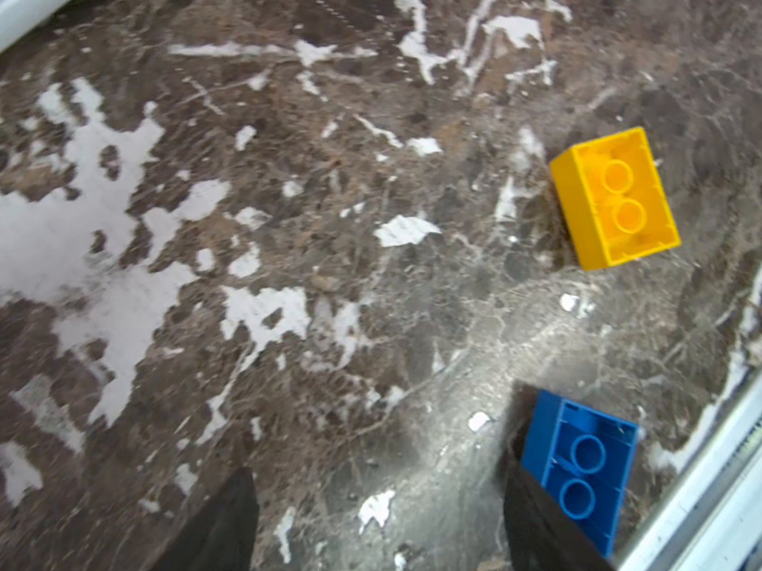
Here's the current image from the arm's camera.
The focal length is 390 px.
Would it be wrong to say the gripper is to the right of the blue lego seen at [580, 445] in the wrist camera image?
yes
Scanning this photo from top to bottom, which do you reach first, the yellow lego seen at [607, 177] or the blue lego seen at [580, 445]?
the yellow lego
